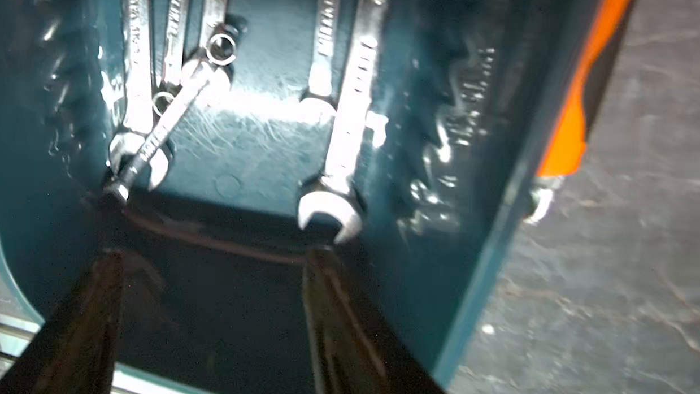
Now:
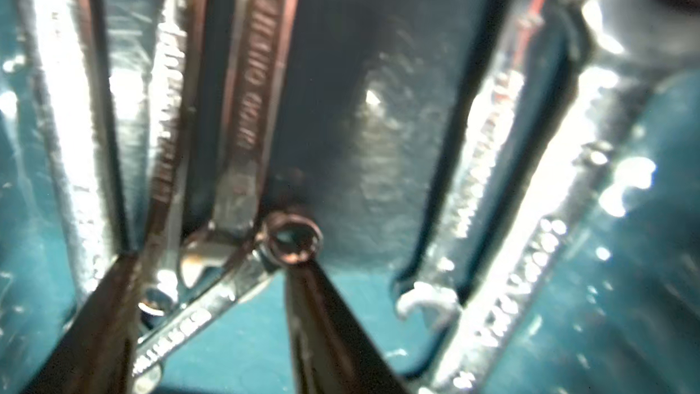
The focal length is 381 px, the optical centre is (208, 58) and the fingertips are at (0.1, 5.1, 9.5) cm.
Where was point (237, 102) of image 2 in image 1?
out of view
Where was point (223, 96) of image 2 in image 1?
out of view
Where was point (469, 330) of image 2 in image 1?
[341, 129]
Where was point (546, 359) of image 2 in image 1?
[385, 150]
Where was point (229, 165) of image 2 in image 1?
[207, 8]
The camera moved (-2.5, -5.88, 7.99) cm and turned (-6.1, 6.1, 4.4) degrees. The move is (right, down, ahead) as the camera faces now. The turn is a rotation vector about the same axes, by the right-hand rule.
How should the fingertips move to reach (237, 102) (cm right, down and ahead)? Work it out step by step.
Same point in image 1: out of view, so can't triangulate
Estimated depth ≈ 7.6 cm
Right of the camera = (x - centre x) * depth / focal length = (237 - 208) * 7.6 / 381 = 0.6 cm
Down from the camera = (y - centre y) * depth / focal length = (102 - 58) * 7.6 / 381 = 0.9 cm
From the fingertips = (right, down, depth) - fingertips = (0.6, 0.9, 7.6) - (0.1, 5.1, 9.5) = (0.5, -4.2, -1.9) cm
Between the fingers? no
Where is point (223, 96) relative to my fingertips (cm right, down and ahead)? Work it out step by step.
Same point in image 1: out of view, so can't triangulate
Estimated depth ≈ 7.7 cm
Right of the camera = (x - centre x) * depth / focal length = (223 - 208) * 7.7 / 381 = 0.3 cm
Down from the camera = (y - centre y) * depth / focal length = (96 - 58) * 7.7 / 381 = 0.8 cm
From the fingertips = (right, down, depth) - fingertips = (0.3, 0.8, 7.7) - (0.1, 5.1, 9.5) = (0.2, -4.3, -1.8) cm
Between the fingers? no
